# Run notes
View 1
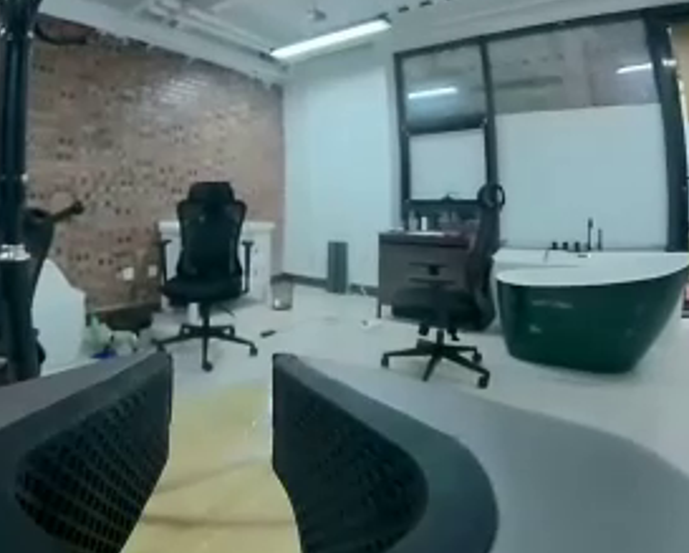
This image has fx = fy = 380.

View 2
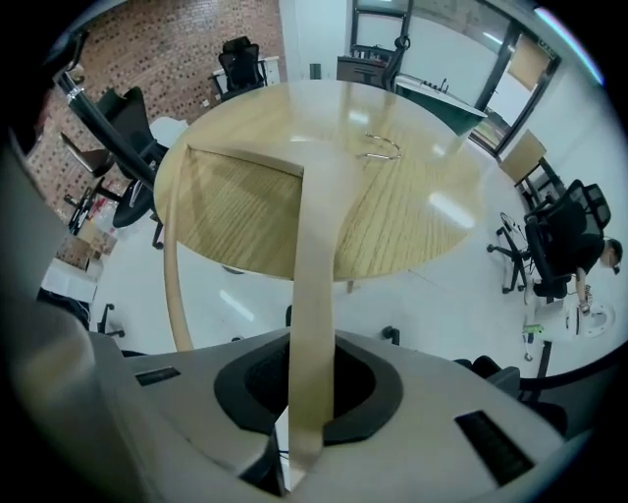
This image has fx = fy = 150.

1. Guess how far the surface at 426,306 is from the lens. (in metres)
1.27 meters
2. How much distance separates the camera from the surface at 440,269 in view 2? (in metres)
1.41 meters
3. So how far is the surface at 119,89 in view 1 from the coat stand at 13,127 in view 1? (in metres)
4.03 meters
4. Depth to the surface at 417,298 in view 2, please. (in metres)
1.32 meters
